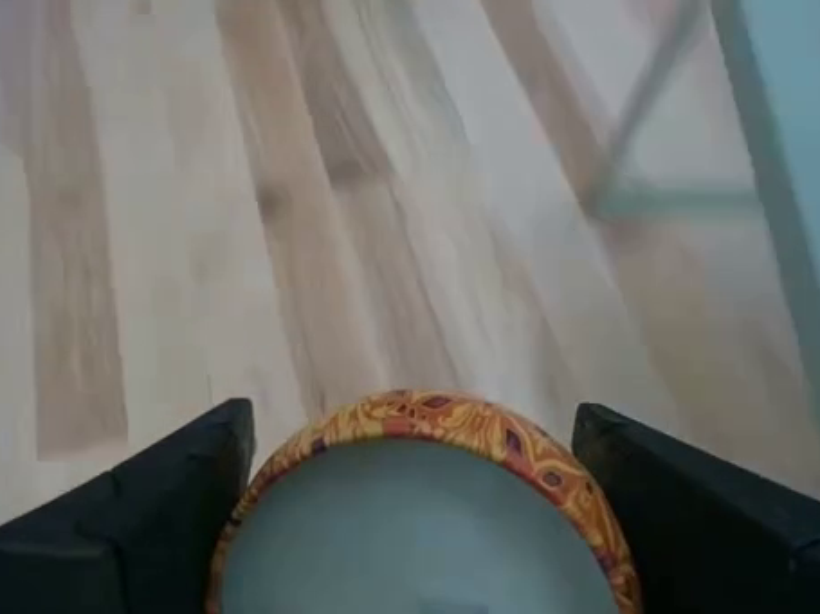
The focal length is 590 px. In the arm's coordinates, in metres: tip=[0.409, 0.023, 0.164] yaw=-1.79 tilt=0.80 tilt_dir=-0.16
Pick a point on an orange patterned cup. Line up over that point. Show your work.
Orange patterned cup: at (424, 523)
Where the gripper would land: (414, 425)
Gap right in the picture ≈ -0.001 m
Gap up in the picture ≈ -0.021 m
Picture right, in the arm's axes = (cos(yaw), sin(yaw)) = (cos(-1.79), sin(-1.79)) = (-0.217, -0.976)
Picture up, in the arm's axes = (-sin(yaw), cos(yaw)) = (0.976, -0.217)
Move = gap right × picture right + gap up × picture up = -0.001 × (-0.217, -0.976) + (-0.021) × (0.976, -0.217) = (-0.020, 0.006) m
Goal = tip + move = (0.409, 0.023) + (-0.020, 0.006) = (0.389, 0.029) m
Length of the move = √((-0.020)² + 0.006²) = 0.021 m
Lined up before the move (within 0.02 m)? 0.021 ≥ 0.02, so no
